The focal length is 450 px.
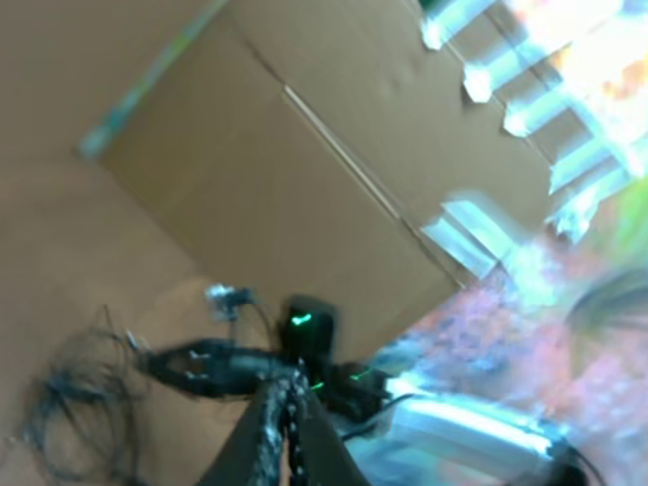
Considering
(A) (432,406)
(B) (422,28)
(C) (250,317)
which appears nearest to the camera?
(A) (432,406)

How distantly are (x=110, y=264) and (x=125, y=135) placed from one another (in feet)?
1.166

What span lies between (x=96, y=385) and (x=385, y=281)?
649 millimetres

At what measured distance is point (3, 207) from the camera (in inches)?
26.71

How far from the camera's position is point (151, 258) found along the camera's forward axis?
0.931 meters

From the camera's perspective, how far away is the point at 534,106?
93.8 centimetres

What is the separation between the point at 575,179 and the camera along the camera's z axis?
38.28 inches

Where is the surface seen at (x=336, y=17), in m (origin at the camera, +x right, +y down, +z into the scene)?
(0.024, -0.457, 0.915)

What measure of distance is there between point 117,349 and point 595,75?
39.91 inches

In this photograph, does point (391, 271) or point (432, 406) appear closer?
point (432, 406)

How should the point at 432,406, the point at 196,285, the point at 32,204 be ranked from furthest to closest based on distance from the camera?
the point at 196,285, the point at 32,204, the point at 432,406

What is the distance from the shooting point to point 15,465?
1.475 feet

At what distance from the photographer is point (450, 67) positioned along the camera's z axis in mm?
929

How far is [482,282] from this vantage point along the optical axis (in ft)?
3.447

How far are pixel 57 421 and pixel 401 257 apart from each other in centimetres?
73.7

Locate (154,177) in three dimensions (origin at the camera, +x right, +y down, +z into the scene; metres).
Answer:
(-0.396, -0.154, 1.025)

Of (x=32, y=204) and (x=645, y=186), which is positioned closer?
(x=32, y=204)

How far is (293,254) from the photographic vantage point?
1.048 meters

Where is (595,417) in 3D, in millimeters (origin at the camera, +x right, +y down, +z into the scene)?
(645, 415, 1115)

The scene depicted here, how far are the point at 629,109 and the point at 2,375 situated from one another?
1152mm

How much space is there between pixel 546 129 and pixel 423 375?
0.618 m

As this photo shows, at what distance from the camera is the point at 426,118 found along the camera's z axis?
95.5 cm

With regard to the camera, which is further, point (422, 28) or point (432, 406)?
point (422, 28)
